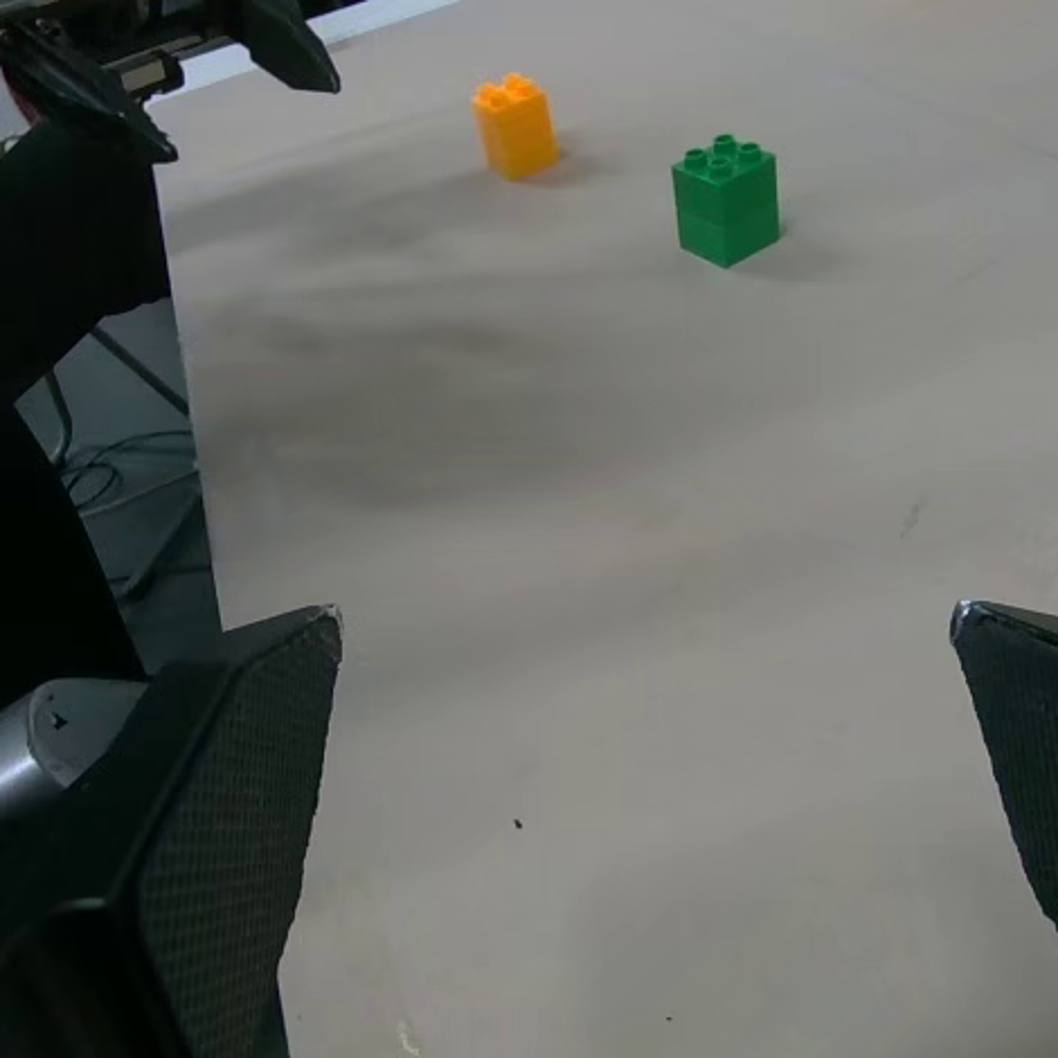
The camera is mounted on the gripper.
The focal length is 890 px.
the green cube seen at (725,201) depth value	35 centimetres
the green cube seen at (725,201) width estimate	4 centimetres
the yellow-orange cube seen at (516,127) distance to camera	45 centimetres
